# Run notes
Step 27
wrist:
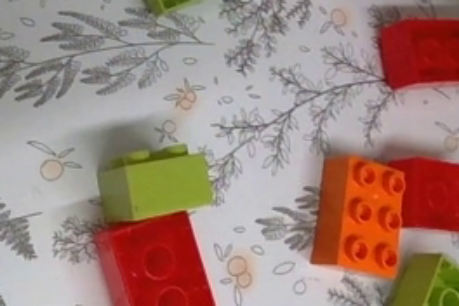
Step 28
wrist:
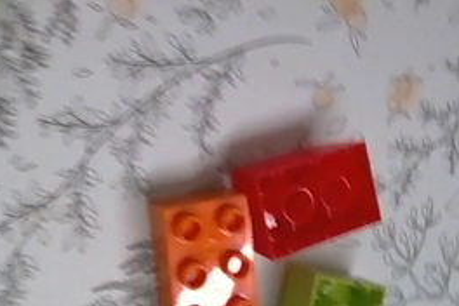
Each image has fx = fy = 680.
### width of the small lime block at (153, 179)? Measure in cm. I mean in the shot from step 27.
2.3 centimetres.

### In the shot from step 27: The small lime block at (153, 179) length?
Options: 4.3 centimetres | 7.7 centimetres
4.3 centimetres

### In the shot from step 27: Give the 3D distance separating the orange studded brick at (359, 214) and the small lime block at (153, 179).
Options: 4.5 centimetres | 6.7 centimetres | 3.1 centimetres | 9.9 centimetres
9.9 centimetres

